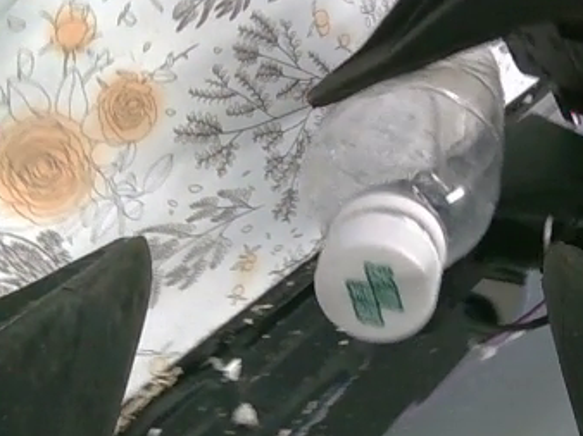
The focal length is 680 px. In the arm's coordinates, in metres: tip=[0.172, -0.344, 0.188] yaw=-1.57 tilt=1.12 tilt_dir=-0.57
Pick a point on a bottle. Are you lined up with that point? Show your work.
Bottle: at (404, 161)
Where the gripper would land if it went straight down: (36, 216)
Offset right in the image ≈ 0.036 m
Offset up in the image ≈ 0.022 m
Image right, in the arm's axes = (cos(yaw), sin(yaw)) = (cos(-1.57), sin(-1.57)) = (0.001, -1.000)
Image up, in the arm's axes = (-sin(yaw), cos(yaw)) = (1.000, 0.001)
Move = offset right × image right + offset up × image up = 0.036 × (0.001, -1.000) + 0.022 × (1.000, 0.001) = (0.022, -0.036) m
Goal = tip + move = (0.172, -0.344) + (0.022, -0.036) = (0.194, -0.380) m
Distance to move = √(0.022² + (-0.036)²) = 0.042 m
Lined up (within 0.02 m)? 0.042 ≥ 0.02, so no
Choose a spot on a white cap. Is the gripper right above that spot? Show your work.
White cap: at (385, 249)
Where the gripper would land if it went straight down: (36, 216)
Offset right in the image ≈ 0.010 m
Offset up in the image ≈ 0.001 m
Image right, in the arm's axes = (cos(yaw), sin(yaw)) = (cos(-1.57), sin(-1.57)) = (0.001, -1.000)
Image up, in the arm's axes = (-sin(yaw), cos(yaw)) = (1.000, 0.001)
Move = offset right × image right + offset up × image up = 0.010 × (0.001, -1.000) + 0.001 × (1.000, 0.001) = (0.001, -0.010) m
Goal = tip + move = (0.172, -0.344) + (0.001, -0.010) = (0.173, -0.354) m
Distance to move = √(0.001² + (-0.010)²) = 0.010 m
Lined up (within 0.02 m)? 0.010 < 0.02, so yes
